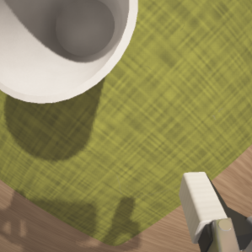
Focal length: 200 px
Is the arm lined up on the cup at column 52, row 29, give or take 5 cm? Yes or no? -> no
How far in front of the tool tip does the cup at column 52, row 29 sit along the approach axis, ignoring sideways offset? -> roughly 78 mm
